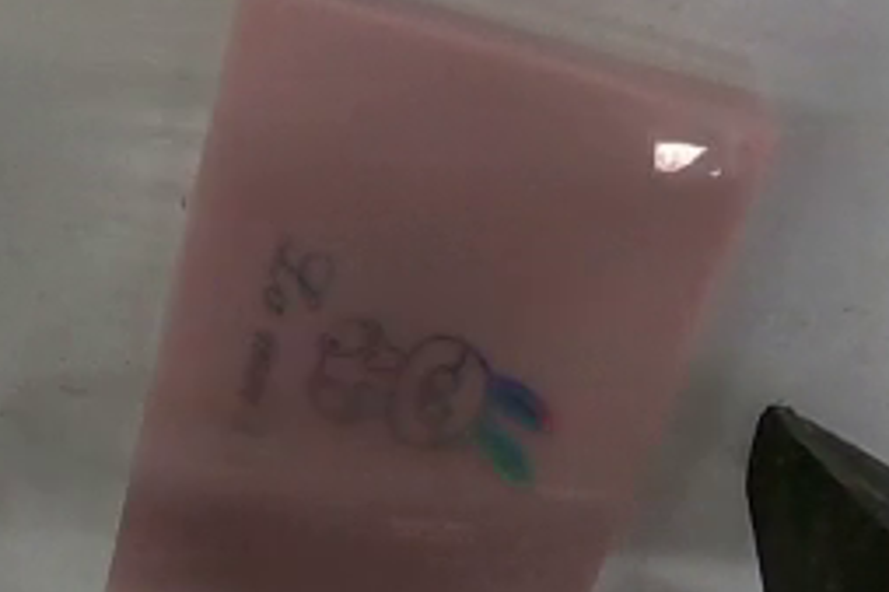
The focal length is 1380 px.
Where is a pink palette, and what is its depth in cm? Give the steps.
Pixel: (460, 239)
Endpoints: (175, 278), (666, 407)
Apparent size = sqrt((666 - 175)^2 + (407 - 278)^2) = 508 px
Actual size: about 5.1 cm
Distance from the camera = focal length * actual size / apparent size = 1380 * 5.1 / 508 = 13.9 cm
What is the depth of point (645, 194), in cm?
13.0
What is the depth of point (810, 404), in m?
0.15
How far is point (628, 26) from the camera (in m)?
0.13
